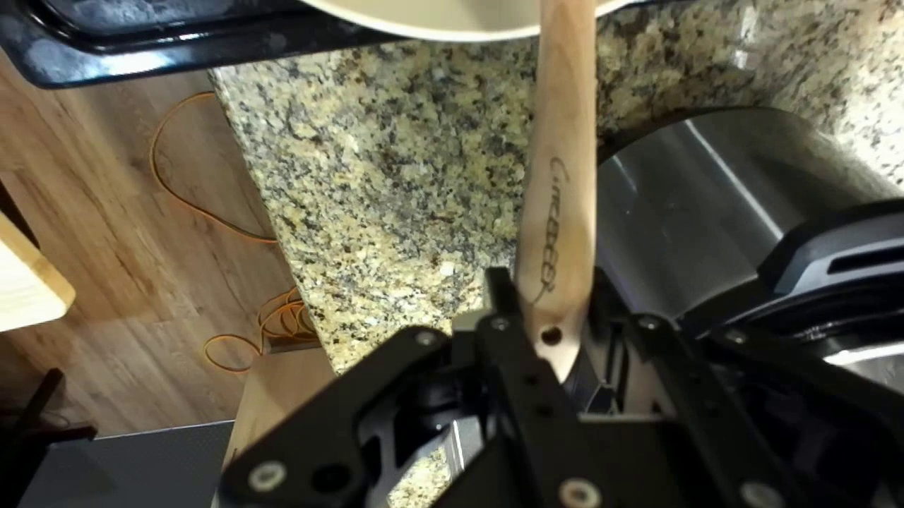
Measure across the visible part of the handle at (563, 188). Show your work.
Real size ~ 2.0 cm
Edges: (526, 185), (595, 191)
Size in the image = sqrt((595 - 526)**2 + (191 - 185)**2) = 69 px
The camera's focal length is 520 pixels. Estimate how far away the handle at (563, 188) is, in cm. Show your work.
Distance from the camera = focal length * real size / size in the image = 520 * 2.0 / 69 = 15.1 cm
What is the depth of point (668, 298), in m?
0.256
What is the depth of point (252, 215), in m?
1.447
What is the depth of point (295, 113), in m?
0.354
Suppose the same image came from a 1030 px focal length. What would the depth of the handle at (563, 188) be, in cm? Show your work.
Distance from the camera = focal length * real size / size in the image = 1030 * 2.0 / 69 = 29.9 cm
